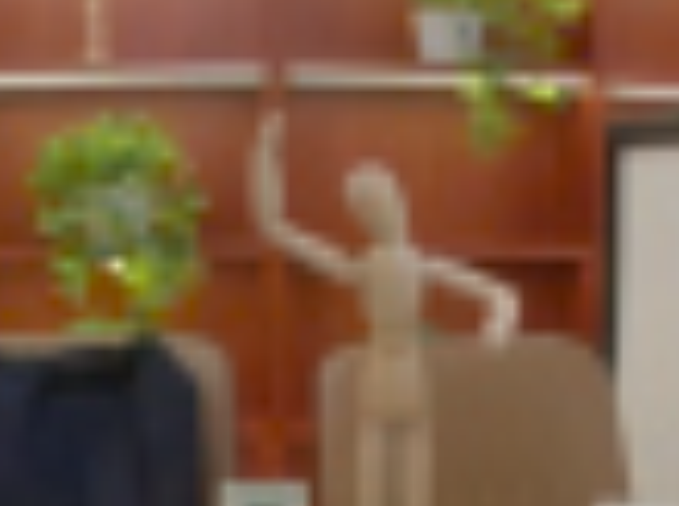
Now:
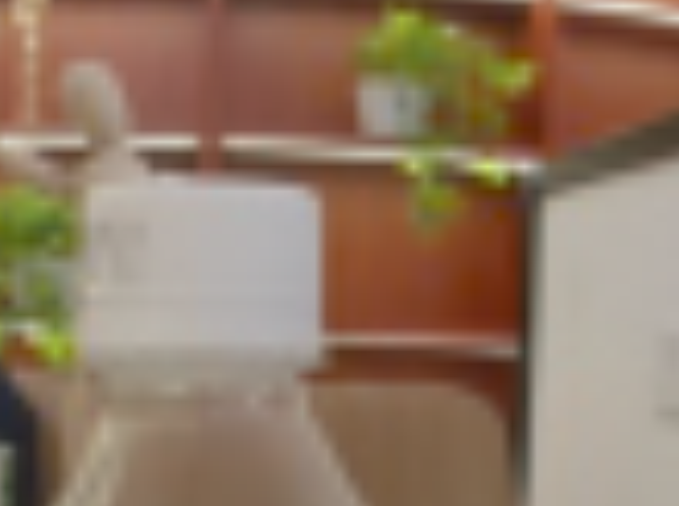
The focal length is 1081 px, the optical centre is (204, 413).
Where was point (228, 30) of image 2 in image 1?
out of view
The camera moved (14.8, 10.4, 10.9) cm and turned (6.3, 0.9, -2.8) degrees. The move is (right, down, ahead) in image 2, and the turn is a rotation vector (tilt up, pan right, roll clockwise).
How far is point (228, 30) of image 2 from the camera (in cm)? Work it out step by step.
Match in image 1: out of view, so can't triangulate
Estimated depth ≈ 251.1 cm
